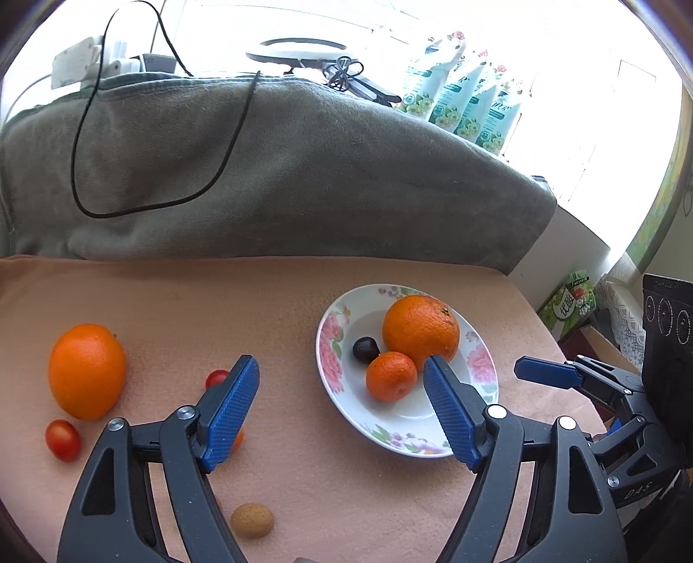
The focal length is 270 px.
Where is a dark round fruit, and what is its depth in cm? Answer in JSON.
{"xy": [366, 350], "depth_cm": 21.3}
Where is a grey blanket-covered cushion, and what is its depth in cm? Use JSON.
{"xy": [303, 173], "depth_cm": 20.7}
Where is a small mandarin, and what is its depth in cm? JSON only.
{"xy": [391, 376], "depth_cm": 18.3}
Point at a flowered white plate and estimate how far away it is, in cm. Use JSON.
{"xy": [331, 347], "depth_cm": 20.2}
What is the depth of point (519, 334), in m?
0.314
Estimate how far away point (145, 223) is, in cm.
18.9
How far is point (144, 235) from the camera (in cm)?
19.5
